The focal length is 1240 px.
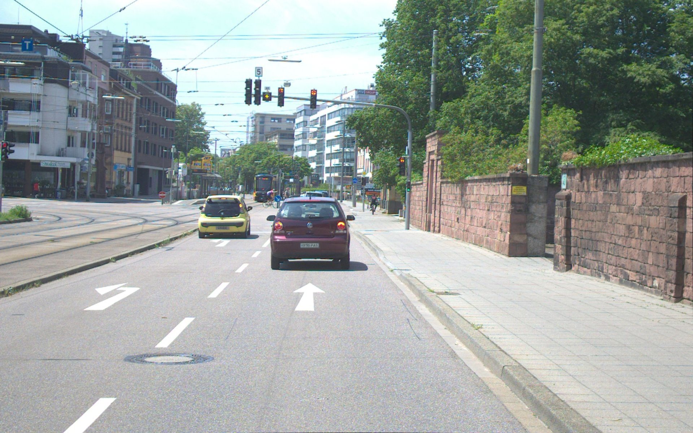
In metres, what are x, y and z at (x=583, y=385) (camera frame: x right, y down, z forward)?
(1.76, 1.27, 9.10)

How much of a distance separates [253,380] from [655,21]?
45428 mm

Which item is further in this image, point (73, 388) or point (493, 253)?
point (493, 253)

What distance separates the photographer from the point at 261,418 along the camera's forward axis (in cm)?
818

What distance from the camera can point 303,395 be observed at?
9.09 meters

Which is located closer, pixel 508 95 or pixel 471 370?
pixel 471 370

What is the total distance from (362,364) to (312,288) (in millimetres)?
8801

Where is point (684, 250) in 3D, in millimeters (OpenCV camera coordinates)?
(4497, 502, 16362)

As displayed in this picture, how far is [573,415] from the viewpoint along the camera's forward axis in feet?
25.9

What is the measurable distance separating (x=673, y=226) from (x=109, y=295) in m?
8.04

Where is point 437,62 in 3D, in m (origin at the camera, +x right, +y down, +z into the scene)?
(5.08, -8.06, 67.00)

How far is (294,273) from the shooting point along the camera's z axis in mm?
23345

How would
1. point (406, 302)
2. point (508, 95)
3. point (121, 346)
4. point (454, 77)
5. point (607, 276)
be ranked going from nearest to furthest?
1. point (121, 346)
2. point (406, 302)
3. point (607, 276)
4. point (508, 95)
5. point (454, 77)

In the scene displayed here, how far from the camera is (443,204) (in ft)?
154

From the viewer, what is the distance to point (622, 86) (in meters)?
51.2

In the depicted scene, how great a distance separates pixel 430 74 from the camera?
6399cm

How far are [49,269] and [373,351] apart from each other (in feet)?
38.9

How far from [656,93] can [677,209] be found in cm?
3638

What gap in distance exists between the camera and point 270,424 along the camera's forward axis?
794 cm

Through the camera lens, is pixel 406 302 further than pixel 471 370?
Yes

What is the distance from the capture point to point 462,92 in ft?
214

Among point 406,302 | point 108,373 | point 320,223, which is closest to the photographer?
point 108,373

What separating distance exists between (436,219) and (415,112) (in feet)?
18.2
